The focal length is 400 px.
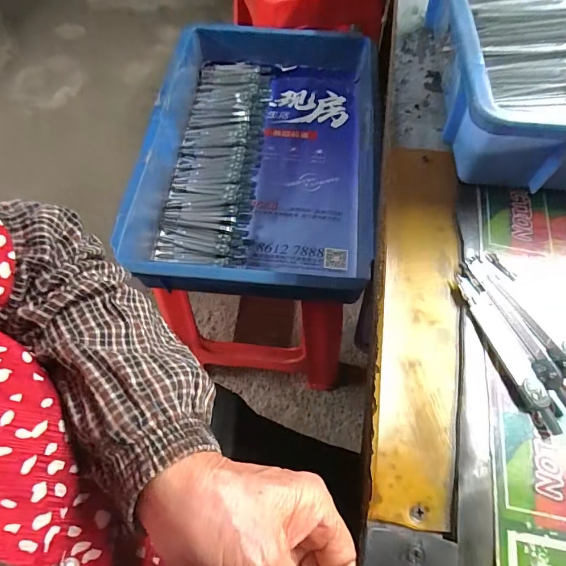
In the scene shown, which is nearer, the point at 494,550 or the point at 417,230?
the point at 494,550

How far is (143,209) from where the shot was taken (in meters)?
0.51

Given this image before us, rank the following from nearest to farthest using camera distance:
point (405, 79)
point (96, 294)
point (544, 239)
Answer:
point (96, 294), point (544, 239), point (405, 79)

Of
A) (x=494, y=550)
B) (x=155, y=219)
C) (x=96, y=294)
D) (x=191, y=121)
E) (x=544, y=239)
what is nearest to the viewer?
(x=494, y=550)

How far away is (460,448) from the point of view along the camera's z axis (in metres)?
0.24

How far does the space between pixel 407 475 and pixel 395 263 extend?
14.5cm

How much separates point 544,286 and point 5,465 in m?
0.34

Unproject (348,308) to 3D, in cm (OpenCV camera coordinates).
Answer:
(15.9, 6.3, 96.9)

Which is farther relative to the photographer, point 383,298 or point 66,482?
point 383,298

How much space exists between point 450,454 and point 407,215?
7.02 inches

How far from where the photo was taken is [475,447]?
9.31 inches

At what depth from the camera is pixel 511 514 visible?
0.22 meters

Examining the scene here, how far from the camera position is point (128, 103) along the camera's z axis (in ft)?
5.21

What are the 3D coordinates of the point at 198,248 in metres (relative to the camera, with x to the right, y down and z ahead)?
(-0.104, -0.042, 0.492)

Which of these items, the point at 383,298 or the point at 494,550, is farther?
the point at 383,298

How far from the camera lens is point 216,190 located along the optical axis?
51.5 cm

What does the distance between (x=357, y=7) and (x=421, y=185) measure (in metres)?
0.61

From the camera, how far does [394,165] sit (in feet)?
1.15

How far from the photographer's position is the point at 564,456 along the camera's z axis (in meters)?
0.24

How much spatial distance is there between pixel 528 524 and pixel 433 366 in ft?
0.31

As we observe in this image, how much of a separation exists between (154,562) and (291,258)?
0.33 m

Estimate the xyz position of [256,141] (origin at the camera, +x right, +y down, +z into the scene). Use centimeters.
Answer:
(-3.6, -19.4, 54.7)

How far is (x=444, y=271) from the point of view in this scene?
0.976 feet
